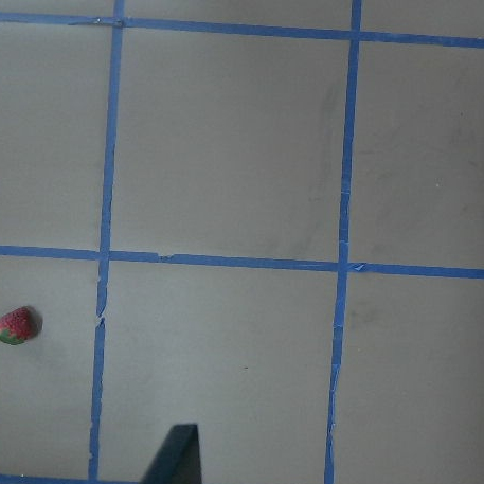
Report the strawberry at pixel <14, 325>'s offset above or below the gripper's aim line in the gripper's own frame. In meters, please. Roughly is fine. Shift 0.04m down.
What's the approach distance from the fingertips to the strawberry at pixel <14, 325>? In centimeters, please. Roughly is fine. 31cm from the fingertips.
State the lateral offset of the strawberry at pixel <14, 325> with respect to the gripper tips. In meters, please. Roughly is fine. 0.30m to the left, more or less.
